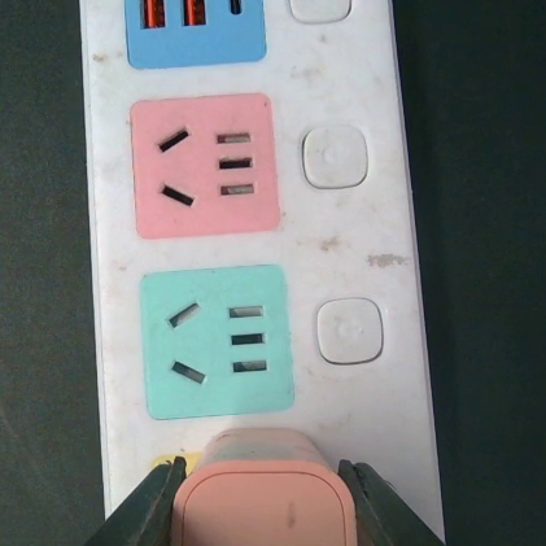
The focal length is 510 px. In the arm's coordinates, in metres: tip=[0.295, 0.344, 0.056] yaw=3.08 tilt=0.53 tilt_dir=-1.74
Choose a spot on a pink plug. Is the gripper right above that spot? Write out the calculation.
Pink plug: at (263, 532)
Where the gripper would land: (262, 489)
Error right in the picture: about -0.001 m
Error up in the picture: about -0.001 m
Picture right, in the arm's axes = (cos(yaw), sin(yaw)) = (cos(3.08), sin(3.08)) = (-0.998, 0.062)
Picture up, in the arm's axes = (-sin(yaw), cos(yaw)) = (-0.062, -0.998)
Move = error right * picture right + error up * picture up = -0.001 * (-0.998, 0.062) + (-0.001) * (-0.062, -0.998) = (0.001, 0.001) m
New position = tip + move = (0.295, 0.344) + (0.001, 0.001) = (0.296, 0.345) m
Distance to move = sqrt(0.001^2 + 0.001^2) = 0.001 m
Lined up (within 0.02 m)? 0.001 < 0.02, so yes
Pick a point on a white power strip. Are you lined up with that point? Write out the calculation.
White power strip: at (383, 234)
Where the gripper would land: (262, 489)
Error right in the picture: about 0.031 m
Error up in the picture: about 0.054 m
Picture right, in the arm's axes = (cos(yaw), sin(yaw)) = (cos(3.08), sin(3.08)) = (-0.998, 0.062)
Picture up, in the arm's axes = (-sin(yaw), cos(yaw)) = (-0.062, -0.998)
Move = error right * picture right + error up * picture up = 0.031 * (-0.998, 0.062) + 0.054 * (-0.062, -0.998) = (-0.034, -0.052) m
New position = tip + move = (0.295, 0.344) + (-0.034, -0.052) = (0.261, 0.292) m
Distance to move = sqrt((-0.034)^2 + (-0.052)^2) = 0.062 m
Lined up (within 0.02 m)? 0.062 >= 0.02, so no
